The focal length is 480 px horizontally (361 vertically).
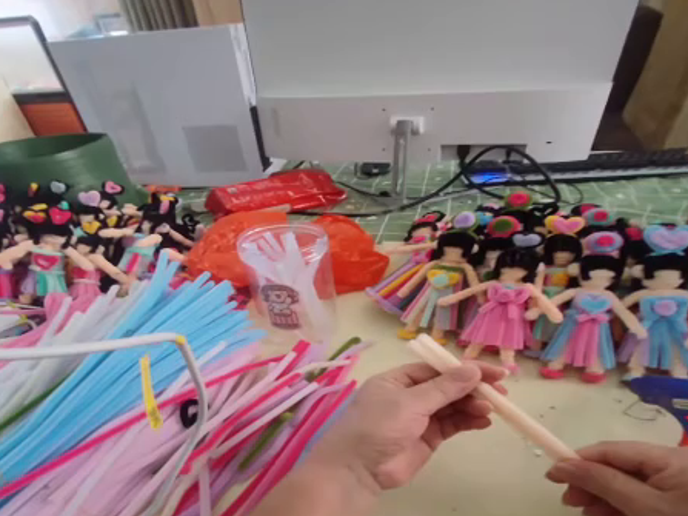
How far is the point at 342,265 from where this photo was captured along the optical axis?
586mm

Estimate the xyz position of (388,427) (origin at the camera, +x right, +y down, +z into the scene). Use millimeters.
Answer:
(25, 125, 252)

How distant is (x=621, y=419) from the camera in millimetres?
376

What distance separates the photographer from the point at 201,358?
39.4 cm

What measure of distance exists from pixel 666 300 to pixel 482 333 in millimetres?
149

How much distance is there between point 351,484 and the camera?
0.793ft

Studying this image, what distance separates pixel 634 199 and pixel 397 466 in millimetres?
774

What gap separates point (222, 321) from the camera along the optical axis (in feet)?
1.44

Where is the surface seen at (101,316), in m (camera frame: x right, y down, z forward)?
(-0.233, 0.073, 0.450)

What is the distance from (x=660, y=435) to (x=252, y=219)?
0.55 metres

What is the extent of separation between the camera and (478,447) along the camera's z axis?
14.04 inches

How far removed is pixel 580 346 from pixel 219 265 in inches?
15.36

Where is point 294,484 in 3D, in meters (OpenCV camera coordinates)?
(-0.027, 0.163, 0.236)

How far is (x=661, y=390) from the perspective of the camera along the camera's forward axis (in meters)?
0.35

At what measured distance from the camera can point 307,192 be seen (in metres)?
0.89

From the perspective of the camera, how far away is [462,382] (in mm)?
285

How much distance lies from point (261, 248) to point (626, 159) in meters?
0.80
